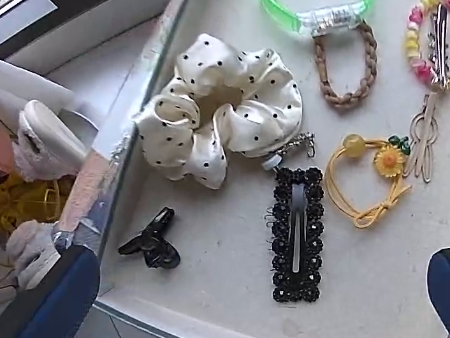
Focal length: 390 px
the white dotted scrunchie depth value ... 20.6 cm
the black beaded hair clip seen at (297, 211) depth value ... 22.6 cm
width of the white dotted scrunchie ... 6.7 cm
the black beaded hair clip seen at (297, 211) grip opening ... 2.9 cm
